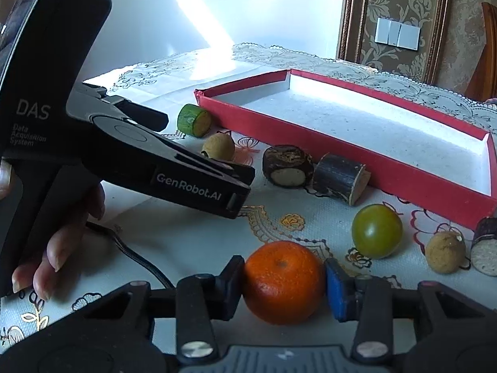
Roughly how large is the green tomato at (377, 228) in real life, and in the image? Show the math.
Real span ≈ 3.5 cm
Endpoints: (377, 204), (377, 259)
Span in the image = 259 − 204 = 55 px
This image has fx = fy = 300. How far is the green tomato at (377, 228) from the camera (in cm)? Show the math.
Distance from the camera = focal length × real span ÷ span in the image = 300 × 3.5 ÷ 55 = 19.1 cm
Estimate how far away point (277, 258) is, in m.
0.13
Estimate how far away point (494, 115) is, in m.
0.51
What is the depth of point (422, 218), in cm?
22.8
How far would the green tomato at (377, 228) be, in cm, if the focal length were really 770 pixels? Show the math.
Distance from the camera = focal length × real span ÷ span in the image = 770 × 3.5 ÷ 55 = 49.0 cm
